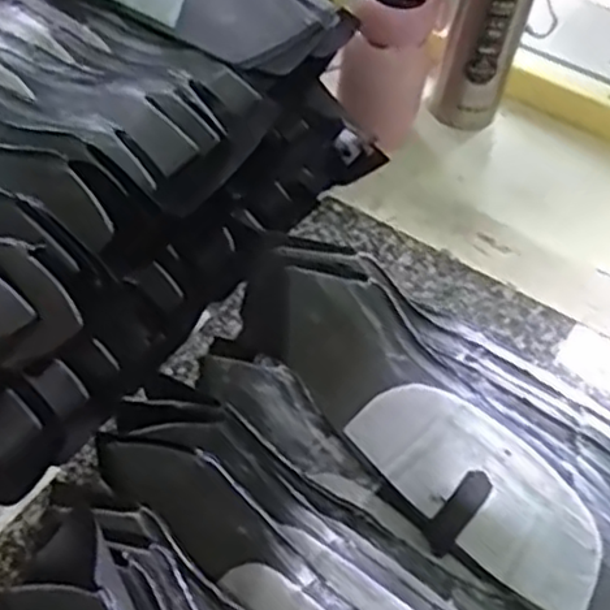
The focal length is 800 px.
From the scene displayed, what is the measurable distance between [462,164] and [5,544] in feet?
1.666

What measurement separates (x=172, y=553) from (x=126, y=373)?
0.144m

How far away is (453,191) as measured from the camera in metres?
0.711

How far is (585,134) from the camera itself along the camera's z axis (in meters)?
0.785

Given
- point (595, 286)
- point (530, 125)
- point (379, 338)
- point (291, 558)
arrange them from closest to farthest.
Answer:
point (291, 558) → point (379, 338) → point (595, 286) → point (530, 125)

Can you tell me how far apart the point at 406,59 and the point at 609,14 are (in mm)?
334

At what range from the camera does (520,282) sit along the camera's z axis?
2.079 ft

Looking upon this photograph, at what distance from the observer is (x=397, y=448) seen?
42.9cm

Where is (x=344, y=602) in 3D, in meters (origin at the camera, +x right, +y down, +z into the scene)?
(0.019, 0.145, 0.393)

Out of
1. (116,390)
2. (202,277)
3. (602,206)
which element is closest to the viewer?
(116,390)

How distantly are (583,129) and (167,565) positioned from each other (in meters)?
0.590

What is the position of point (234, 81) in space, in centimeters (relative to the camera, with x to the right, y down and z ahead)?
(-4.8, -15.1, 54.4)

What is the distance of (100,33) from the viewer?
54.0cm

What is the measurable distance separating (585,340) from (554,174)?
0.210m

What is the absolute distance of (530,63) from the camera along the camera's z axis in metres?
0.813

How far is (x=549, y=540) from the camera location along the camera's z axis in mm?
404

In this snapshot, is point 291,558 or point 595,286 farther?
point 595,286

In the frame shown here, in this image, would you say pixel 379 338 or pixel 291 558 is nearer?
pixel 291 558

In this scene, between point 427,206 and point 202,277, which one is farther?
point 427,206

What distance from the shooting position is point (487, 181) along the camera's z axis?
72.9 centimetres

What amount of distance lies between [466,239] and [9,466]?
1.280ft

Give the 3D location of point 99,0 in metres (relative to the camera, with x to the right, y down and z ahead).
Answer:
(-0.140, -0.208, 0.543)

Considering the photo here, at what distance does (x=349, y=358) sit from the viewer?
0.467 meters
